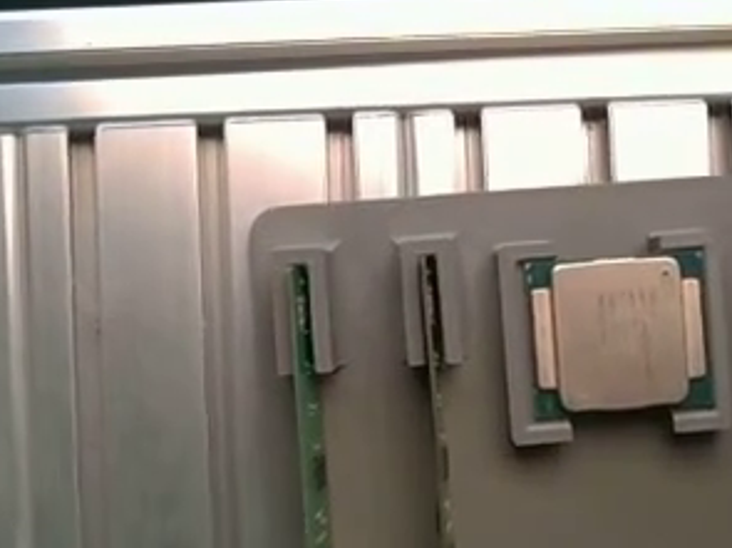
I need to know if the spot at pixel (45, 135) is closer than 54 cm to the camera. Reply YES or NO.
YES
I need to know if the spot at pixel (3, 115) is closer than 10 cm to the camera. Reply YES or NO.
NO
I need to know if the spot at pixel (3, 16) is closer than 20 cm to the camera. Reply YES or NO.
NO
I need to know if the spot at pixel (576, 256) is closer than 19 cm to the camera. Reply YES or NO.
NO
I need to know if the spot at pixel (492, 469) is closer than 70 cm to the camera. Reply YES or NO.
YES
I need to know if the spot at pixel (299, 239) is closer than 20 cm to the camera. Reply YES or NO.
NO
